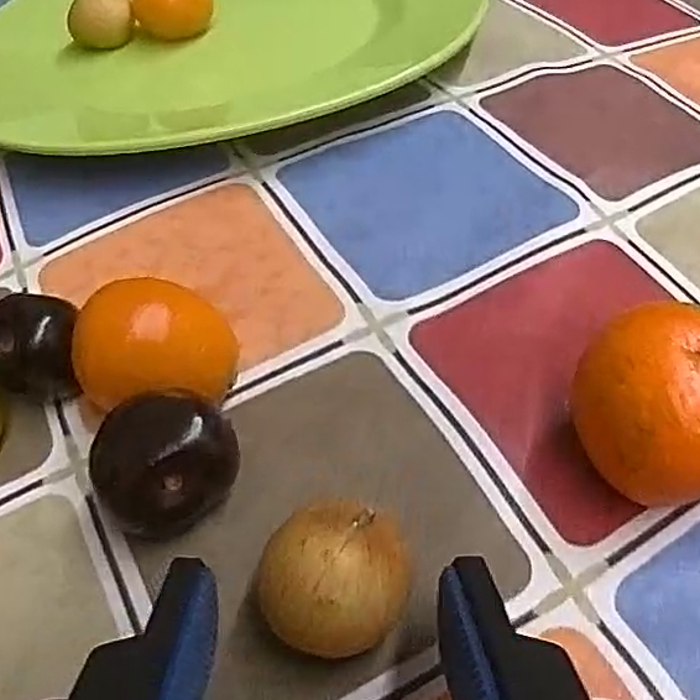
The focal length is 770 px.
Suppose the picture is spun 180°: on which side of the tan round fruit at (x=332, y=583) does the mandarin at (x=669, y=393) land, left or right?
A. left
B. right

A. left

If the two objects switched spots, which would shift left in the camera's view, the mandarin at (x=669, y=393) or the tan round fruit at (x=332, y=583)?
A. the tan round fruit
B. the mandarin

B. the mandarin

